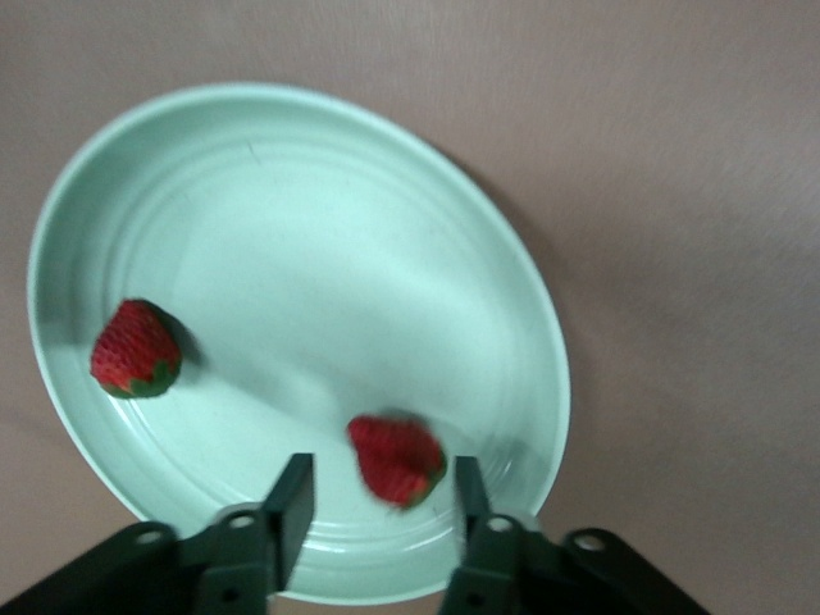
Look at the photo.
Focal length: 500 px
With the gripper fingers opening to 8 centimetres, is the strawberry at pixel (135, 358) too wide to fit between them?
no
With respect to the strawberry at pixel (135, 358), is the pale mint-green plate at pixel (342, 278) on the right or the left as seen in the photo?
right
